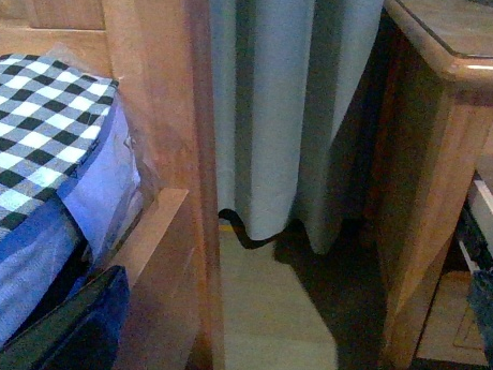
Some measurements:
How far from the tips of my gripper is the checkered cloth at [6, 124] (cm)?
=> 20.5
